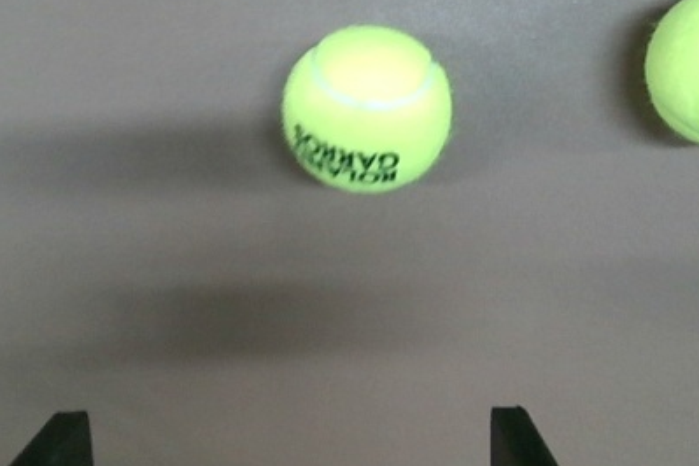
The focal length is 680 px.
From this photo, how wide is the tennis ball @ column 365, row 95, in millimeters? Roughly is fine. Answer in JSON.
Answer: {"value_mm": 66}
